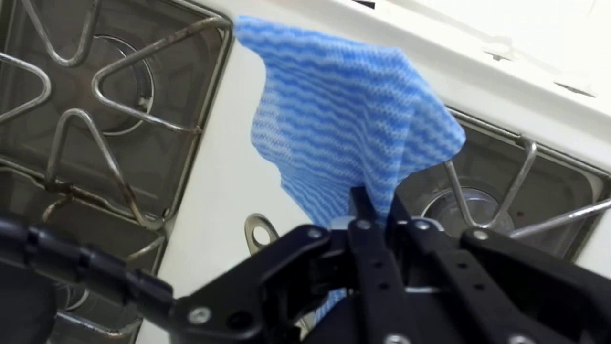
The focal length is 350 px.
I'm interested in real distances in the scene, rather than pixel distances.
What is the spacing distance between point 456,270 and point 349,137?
80 millimetres

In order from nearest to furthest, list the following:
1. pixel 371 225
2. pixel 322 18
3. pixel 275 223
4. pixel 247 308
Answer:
pixel 247 308 → pixel 371 225 → pixel 322 18 → pixel 275 223

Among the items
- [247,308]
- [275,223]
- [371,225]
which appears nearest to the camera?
[247,308]

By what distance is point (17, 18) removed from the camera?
1.110 ft

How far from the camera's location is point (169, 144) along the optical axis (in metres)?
0.363

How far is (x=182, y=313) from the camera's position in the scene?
0.273 ft

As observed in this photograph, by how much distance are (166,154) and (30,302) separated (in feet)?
0.575

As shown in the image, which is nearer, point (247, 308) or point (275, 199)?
point (247, 308)

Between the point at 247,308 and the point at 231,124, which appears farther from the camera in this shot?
the point at 231,124

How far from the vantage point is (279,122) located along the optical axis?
17.1 cm

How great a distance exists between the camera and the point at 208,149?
0.348m

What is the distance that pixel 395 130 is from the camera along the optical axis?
0.463ft

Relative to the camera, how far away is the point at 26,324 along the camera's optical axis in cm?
30.5

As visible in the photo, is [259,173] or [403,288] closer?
[403,288]

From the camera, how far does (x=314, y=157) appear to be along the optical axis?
17.3cm

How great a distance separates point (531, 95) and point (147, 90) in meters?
0.368

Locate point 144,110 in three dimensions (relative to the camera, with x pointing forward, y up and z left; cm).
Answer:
(35.5, 6.4, 16.5)

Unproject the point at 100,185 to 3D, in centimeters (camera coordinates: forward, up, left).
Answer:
(37.1, -1.3, 21.9)

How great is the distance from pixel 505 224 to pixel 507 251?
274mm

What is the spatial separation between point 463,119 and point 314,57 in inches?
9.49

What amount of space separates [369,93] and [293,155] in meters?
0.054

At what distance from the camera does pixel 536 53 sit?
0.349 meters

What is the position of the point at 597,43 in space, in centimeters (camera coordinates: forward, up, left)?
(34.0, 12.6, -28.2)
